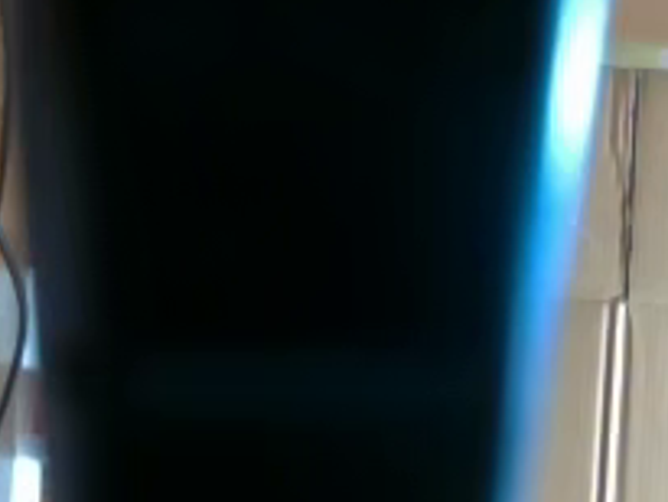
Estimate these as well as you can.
the surface at (x=11, y=353) range from camera = 56.3cm
depth at the surface at (x=1, y=184) = 56.8cm
the surface at (x=11, y=295) observed depth = 56.8cm
the surface at (x=659, y=158) distance from lens = 97.5cm
the surface at (x=659, y=158) distance from the surface at (x=659, y=92) = 5.9cm
Distance (the surface at (x=11, y=353), the surface at (x=11, y=295)) = 3.2cm
